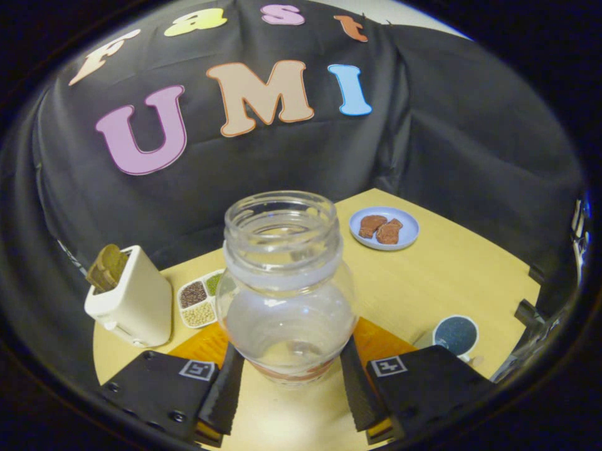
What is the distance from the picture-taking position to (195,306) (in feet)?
1.162

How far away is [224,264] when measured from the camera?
1.649 ft

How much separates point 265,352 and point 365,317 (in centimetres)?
30.6

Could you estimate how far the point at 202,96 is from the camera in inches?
17.25

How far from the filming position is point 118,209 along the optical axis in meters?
0.453

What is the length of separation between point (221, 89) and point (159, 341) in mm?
750

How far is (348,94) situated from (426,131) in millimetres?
462

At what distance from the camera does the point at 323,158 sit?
743 millimetres

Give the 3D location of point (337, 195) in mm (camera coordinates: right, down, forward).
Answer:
(152, -147, 849)

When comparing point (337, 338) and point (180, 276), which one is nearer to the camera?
point (337, 338)

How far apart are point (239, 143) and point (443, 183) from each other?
958 millimetres

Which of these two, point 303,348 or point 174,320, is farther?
point 174,320

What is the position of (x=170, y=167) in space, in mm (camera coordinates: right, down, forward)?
(-384, -203, 499)

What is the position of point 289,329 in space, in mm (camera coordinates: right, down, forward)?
(-5, 50, 76)

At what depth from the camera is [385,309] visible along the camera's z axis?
330 millimetres

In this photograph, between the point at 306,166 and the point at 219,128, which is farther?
the point at 306,166

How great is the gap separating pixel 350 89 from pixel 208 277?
0.933m

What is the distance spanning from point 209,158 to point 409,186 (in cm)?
98.9

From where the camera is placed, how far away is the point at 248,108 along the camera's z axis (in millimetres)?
524

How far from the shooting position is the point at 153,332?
244 mm

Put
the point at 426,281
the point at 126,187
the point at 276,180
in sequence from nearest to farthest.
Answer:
the point at 426,281, the point at 126,187, the point at 276,180

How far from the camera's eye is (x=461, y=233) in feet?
1.657

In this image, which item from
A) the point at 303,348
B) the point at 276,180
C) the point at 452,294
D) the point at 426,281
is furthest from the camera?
the point at 276,180
